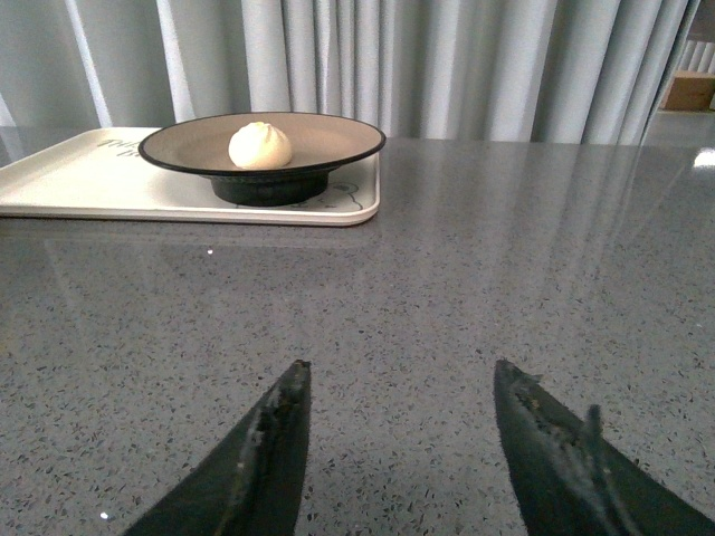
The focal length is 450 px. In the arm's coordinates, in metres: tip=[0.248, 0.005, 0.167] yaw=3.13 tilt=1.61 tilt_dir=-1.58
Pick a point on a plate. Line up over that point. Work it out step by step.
Plate: at (329, 142)
Where the gripper would land: below the picture
Offset right in the picture: about -0.041 m
Offset up in the picture: about 0.406 m
Picture right, in the arm's axes = (cos(yaw), sin(yaw)) = (cos(3.13), sin(3.13)) = (-1.000, 0.012)
Picture up, in the arm's axes = (-sin(yaw), cos(yaw)) = (-0.012, -1.000)
Move = offset right * picture right + offset up * picture up = -0.041 * (-1.000, 0.012) + 0.406 * (-0.012, -1.000) = (0.036, -0.406) m
New position = tip + move = (0.248, 0.005) + (0.036, -0.406) = (0.284, -0.401) m
Distance to move = sqrt(0.036^2 + (-0.406)^2) = 0.408 m
Lined up before the move (within 0.02 m)? 0.408 >= 0.02, so no
